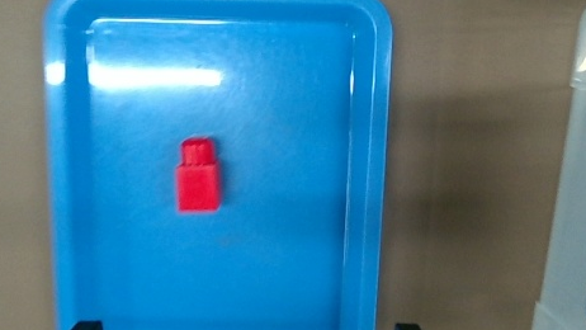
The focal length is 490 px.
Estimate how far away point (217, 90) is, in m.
0.401
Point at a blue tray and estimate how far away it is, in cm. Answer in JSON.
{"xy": [289, 237], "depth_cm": 42.3}
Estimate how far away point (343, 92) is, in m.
0.403
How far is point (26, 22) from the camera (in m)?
0.394
